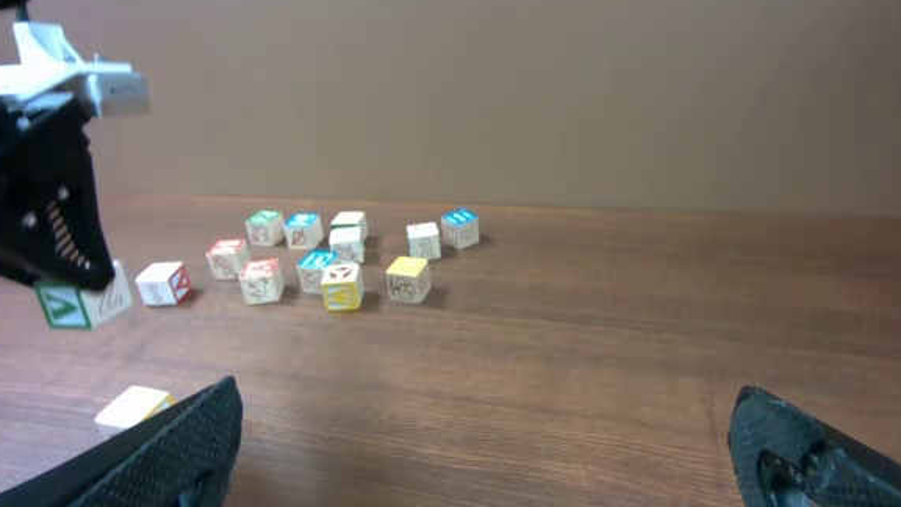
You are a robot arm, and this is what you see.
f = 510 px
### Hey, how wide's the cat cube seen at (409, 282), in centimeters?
3.7

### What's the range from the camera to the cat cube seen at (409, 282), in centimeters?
44.8

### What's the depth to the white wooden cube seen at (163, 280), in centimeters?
46.0

